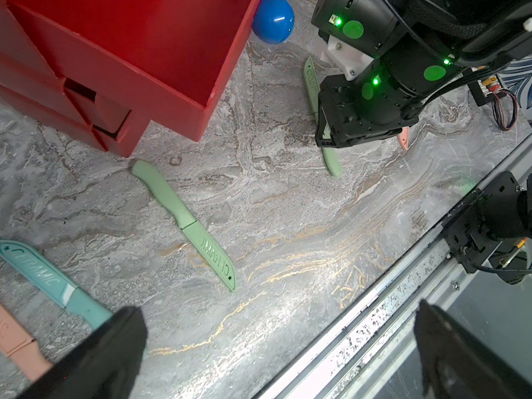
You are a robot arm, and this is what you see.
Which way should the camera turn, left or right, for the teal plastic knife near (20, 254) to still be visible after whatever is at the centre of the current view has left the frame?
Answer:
Left.
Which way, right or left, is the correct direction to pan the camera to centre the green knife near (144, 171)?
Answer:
Left.
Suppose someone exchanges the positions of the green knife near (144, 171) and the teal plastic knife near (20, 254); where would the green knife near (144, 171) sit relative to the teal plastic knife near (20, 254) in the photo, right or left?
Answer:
Left.
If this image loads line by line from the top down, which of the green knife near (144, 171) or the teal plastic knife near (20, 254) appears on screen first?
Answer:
The green knife.
